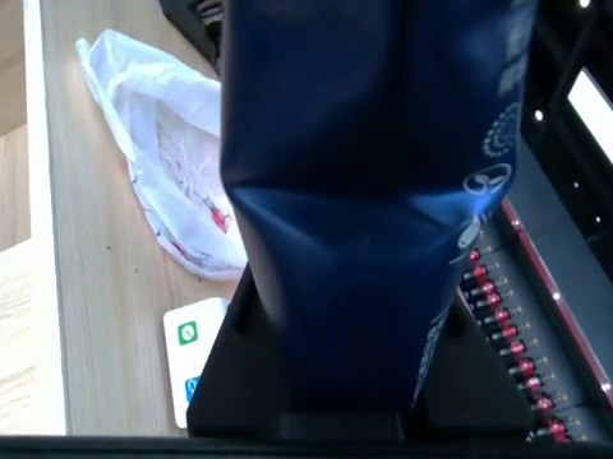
* **estimated depth of the spot at pixel x=105, y=313:** 31.1 centimeters
* **more distant of the spot at pixel x=118, y=240 / the spot at pixel x=180, y=78:** the spot at pixel x=180, y=78
* **range to the spot at pixel x=590, y=411:** 190.0 centimeters
* **closest between the spot at pixel x=0, y=131 and the spot at pixel x=227, y=376:** the spot at pixel x=227, y=376
* **lens-to-spot at pixel x=388, y=351 distance:** 6.1 centimeters
* **true distance the spot at pixel x=118, y=240 to the spot at pixel x=227, y=376:** 31.8 centimeters
* **3D dist the spot at pixel x=388, y=351 to the spot at pixel x=590, y=411:** 238.4 centimeters
